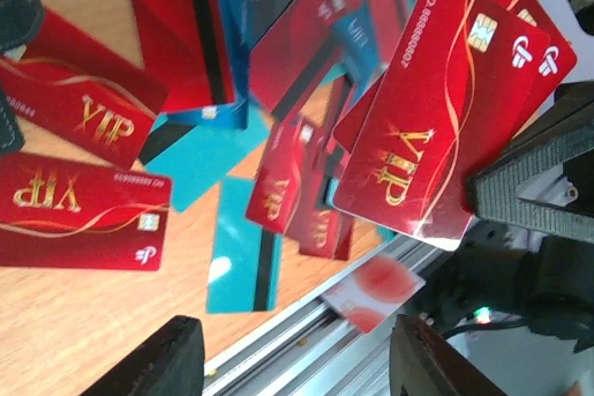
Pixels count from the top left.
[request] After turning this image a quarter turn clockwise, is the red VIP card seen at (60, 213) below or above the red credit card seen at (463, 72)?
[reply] Above.
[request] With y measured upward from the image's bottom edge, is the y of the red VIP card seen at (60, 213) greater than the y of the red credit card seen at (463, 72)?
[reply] No.
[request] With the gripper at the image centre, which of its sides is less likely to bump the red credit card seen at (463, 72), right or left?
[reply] Left.
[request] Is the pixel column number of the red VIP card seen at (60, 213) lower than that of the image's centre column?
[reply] Yes.
